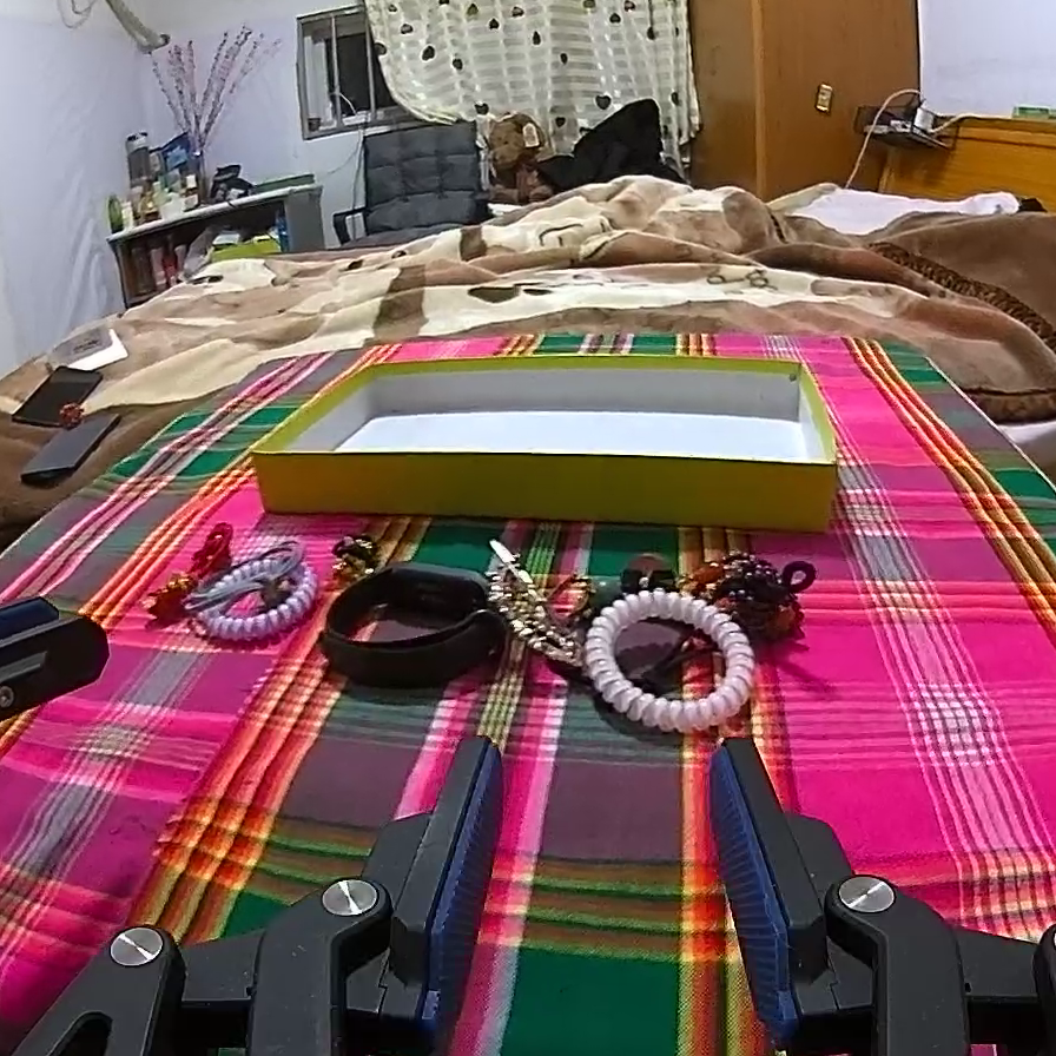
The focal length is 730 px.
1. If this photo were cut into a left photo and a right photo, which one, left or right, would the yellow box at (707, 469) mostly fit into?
right
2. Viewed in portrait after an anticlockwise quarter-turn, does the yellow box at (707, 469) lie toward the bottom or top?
top
